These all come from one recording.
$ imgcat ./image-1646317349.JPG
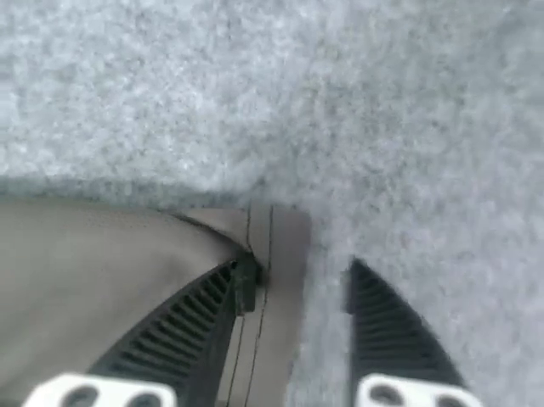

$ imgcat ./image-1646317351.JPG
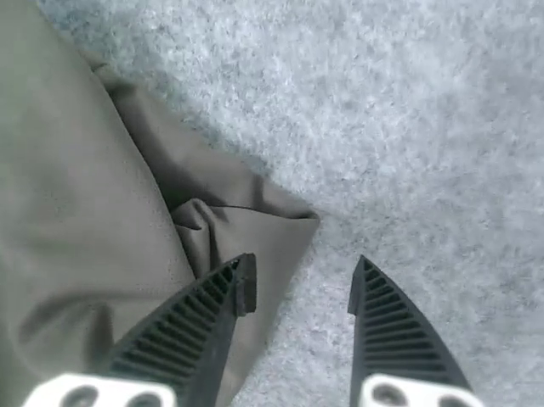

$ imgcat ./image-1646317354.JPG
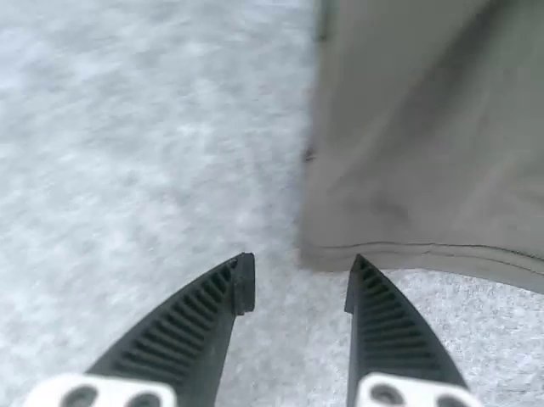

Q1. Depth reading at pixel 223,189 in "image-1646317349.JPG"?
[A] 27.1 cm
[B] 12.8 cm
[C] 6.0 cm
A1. B

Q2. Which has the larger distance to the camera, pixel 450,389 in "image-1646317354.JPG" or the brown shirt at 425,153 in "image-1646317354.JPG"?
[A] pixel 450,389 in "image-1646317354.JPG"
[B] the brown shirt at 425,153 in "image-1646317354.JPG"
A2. B

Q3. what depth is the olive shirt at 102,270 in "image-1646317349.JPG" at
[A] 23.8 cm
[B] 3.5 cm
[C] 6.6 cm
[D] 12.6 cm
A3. D

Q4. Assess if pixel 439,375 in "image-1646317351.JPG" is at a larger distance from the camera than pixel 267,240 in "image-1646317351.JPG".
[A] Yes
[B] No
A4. B

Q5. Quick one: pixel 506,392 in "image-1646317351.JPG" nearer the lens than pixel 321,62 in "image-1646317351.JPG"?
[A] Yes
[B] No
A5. B

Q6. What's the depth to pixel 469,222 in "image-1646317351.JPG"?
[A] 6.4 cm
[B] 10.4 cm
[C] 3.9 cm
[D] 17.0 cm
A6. D

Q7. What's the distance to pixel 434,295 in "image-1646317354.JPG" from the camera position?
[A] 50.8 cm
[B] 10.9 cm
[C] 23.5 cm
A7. C

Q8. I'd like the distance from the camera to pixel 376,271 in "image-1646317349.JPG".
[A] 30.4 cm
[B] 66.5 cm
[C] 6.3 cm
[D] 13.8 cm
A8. D

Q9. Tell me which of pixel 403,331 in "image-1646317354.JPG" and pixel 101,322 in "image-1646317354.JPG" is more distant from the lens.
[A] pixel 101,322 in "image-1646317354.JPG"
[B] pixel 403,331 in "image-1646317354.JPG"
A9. A

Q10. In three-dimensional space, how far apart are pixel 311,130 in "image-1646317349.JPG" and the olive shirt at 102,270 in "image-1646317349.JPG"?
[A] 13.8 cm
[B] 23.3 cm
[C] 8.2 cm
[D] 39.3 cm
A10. C

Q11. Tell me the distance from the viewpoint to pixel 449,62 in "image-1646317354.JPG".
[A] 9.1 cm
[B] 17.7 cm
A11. B

